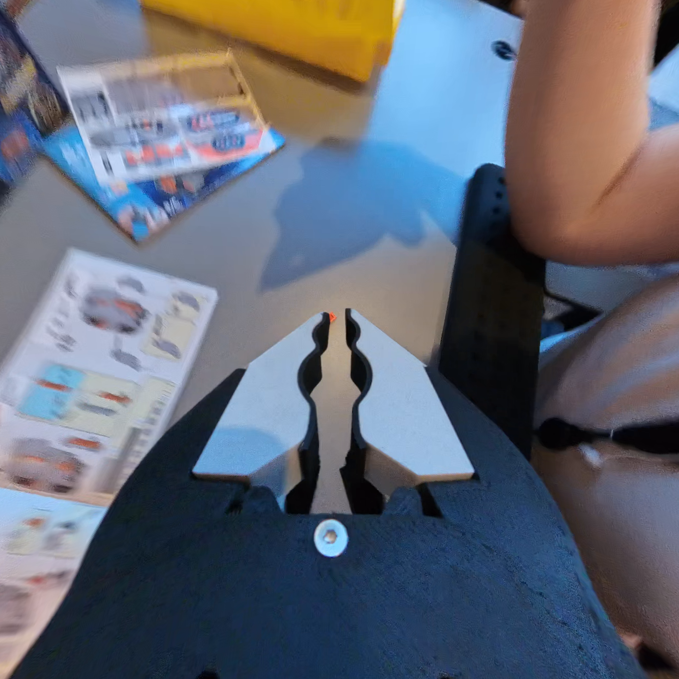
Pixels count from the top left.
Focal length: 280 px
Would you say the spot at pixel (651, 464) or the spot at pixel (495, 139) is farther from the camera?
(A) the spot at pixel (651, 464)
(B) the spot at pixel (495, 139)
B
Would you say the spot at pixel (654, 384) or the spot at pixel (296, 150) is farther from the camera?
(A) the spot at pixel (296, 150)
(B) the spot at pixel (654, 384)
A
Would you say the spot at pixel (131, 274) or the spot at pixel (495, 285) is farther from the camera?
(A) the spot at pixel (131, 274)
(B) the spot at pixel (495, 285)
B
Say whether the spot at pixel (510, 390) is located less than 10 cm from the camera that shot this.
(A) No
(B) Yes
A
I'm wondering how far the spot at pixel (495, 139) is from the spot at pixel (651, 464).
(A) 38.3 cm
(B) 68.0 cm
A
